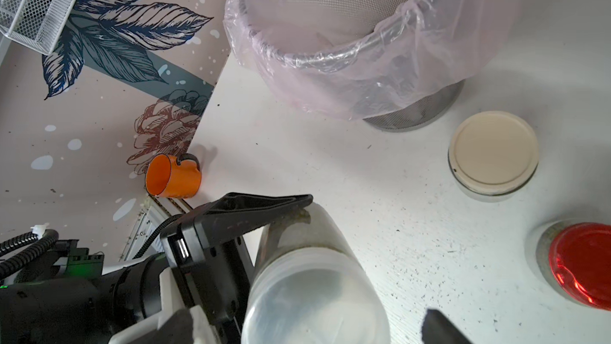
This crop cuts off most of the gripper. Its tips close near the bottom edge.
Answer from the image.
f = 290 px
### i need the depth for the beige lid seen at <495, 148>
29.7 cm

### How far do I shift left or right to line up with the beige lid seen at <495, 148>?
Right 19.5 cm

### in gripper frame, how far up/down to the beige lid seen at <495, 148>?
Down 3.4 cm

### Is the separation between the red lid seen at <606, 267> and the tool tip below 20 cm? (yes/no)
No

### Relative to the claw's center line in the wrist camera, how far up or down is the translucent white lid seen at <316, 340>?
Down 3.3 cm

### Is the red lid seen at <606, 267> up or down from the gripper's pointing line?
Down

